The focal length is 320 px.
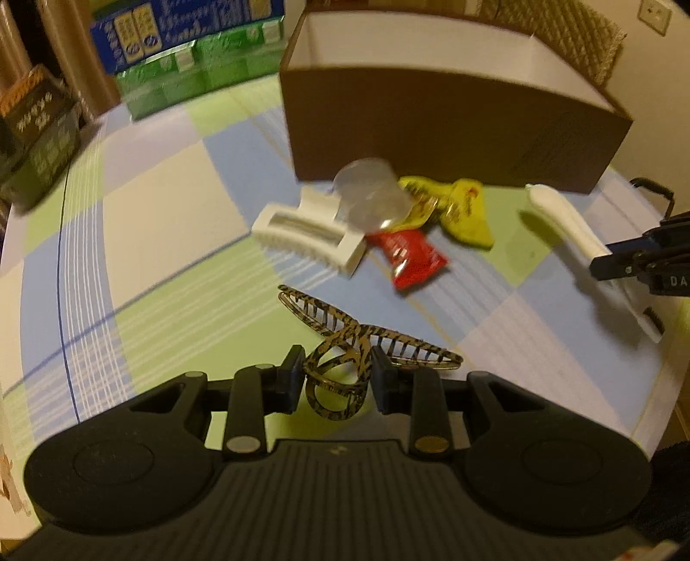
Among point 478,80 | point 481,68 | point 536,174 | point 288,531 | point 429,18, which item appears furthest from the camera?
point 481,68

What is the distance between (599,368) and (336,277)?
232 mm

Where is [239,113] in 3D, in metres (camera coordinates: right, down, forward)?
(-0.130, -0.209, 0.364)

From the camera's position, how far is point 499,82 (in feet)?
0.617

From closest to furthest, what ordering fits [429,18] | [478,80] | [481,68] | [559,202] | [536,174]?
1. [478,80]
2. [559,202]
3. [536,174]
4. [429,18]
5. [481,68]

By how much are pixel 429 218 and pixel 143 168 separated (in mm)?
327

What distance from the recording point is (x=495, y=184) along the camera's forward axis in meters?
0.285

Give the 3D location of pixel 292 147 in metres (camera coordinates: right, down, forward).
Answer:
(-0.040, -0.108, 0.252)

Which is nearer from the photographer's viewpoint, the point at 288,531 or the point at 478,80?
the point at 288,531

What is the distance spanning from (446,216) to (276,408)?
199 mm

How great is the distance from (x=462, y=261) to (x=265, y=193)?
0.605 feet

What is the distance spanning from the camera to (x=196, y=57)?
0.338 m

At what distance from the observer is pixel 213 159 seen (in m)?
0.317

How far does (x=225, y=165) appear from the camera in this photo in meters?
0.311

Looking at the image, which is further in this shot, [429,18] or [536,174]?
[429,18]

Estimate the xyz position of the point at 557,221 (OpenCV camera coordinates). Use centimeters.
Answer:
(17.9, -4.5, 22.0)

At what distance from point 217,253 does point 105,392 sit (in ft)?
0.497

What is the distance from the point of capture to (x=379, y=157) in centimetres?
26.2

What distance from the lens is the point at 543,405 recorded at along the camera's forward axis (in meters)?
0.069

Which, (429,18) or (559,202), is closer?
(559,202)

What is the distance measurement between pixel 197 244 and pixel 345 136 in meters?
0.155

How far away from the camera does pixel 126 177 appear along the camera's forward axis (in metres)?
0.314

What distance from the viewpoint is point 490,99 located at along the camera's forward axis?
203 mm
